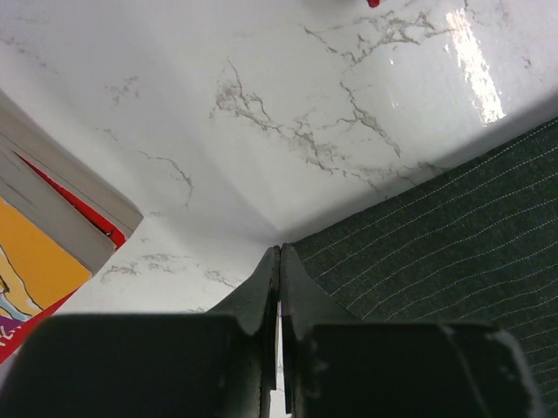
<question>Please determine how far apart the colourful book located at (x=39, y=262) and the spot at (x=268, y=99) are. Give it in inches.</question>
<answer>4.0 in or so.</answer>
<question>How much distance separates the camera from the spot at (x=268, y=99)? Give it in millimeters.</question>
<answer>Its depth is about 127 mm.</answer>
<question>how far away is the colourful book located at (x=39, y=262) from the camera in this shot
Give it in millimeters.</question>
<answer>The colourful book located at (x=39, y=262) sits about 121 mm away.</answer>
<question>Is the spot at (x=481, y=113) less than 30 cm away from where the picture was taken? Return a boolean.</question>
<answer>true</answer>
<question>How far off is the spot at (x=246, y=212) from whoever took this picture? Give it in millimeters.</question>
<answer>The spot at (x=246, y=212) sits about 151 mm away.</answer>
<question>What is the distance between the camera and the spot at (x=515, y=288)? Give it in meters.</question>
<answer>It's about 0.161 m away.</answer>
